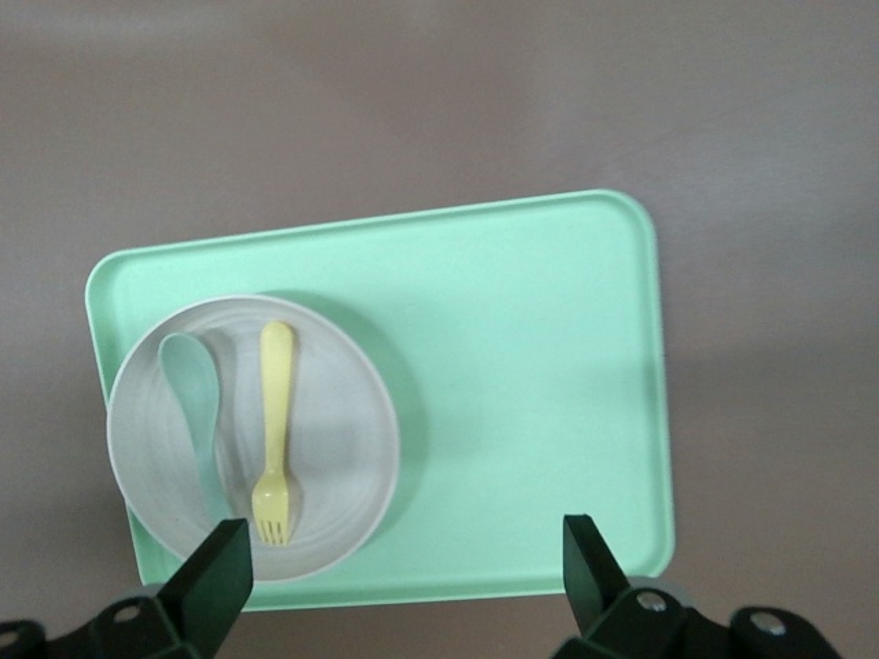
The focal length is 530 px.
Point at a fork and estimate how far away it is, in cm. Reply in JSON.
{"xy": [276, 497], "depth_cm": 36.3}
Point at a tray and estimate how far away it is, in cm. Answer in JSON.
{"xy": [504, 319], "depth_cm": 34.8}
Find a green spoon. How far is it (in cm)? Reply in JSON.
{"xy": [184, 357], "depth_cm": 34.5}
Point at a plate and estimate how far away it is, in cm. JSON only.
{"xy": [344, 453], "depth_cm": 36.5}
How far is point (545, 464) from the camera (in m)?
0.360
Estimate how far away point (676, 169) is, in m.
0.331
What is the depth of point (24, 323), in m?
0.377
